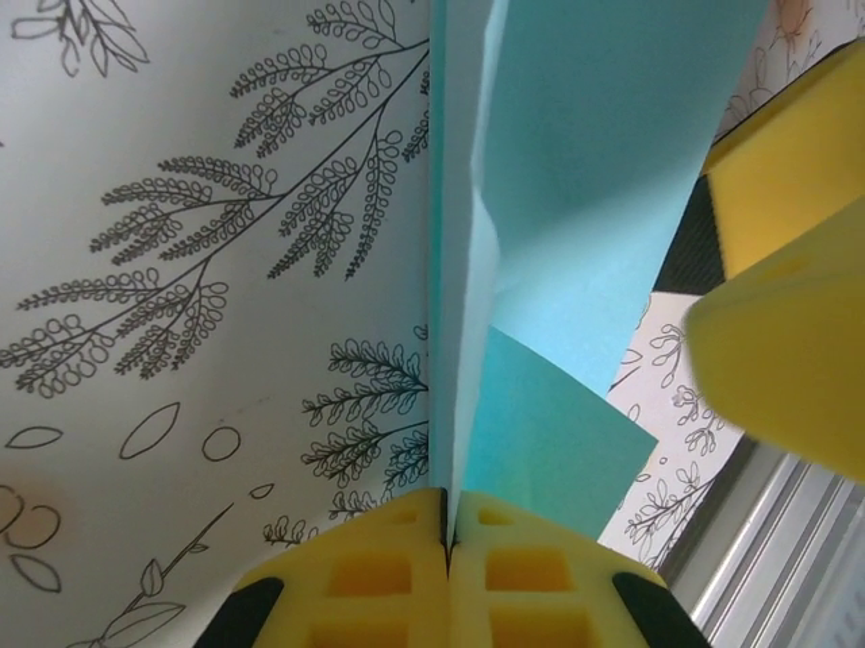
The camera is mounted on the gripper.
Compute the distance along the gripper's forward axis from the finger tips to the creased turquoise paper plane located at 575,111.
37 millimetres
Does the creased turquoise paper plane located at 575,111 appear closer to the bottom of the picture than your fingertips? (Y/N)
N
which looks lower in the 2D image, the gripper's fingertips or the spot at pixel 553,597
the spot at pixel 553,597
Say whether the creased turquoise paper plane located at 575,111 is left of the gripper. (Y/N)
N
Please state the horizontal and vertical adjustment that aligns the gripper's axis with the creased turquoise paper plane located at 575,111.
24 millimetres to the right, 65 millimetres up
